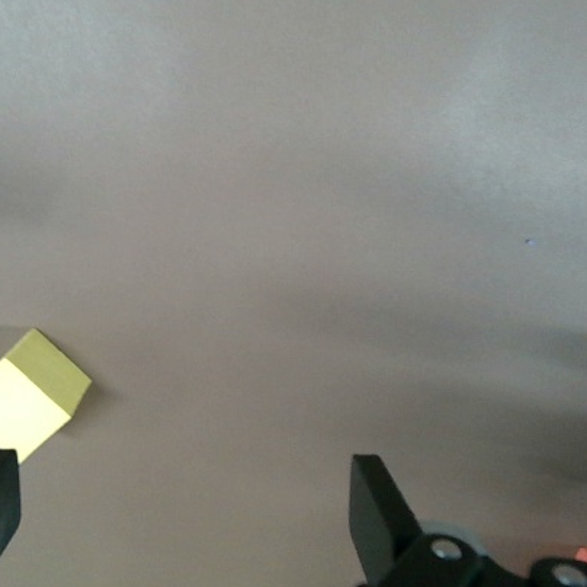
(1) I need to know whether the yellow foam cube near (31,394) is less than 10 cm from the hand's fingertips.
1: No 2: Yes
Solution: 1
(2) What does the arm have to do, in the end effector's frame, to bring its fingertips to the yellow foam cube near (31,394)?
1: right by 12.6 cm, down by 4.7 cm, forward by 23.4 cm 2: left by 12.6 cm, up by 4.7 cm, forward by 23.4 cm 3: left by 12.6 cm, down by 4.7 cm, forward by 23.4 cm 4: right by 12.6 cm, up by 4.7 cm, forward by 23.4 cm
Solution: 3
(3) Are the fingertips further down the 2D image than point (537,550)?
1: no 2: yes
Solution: 1
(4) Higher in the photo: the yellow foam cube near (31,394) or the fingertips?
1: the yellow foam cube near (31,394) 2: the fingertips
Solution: 1
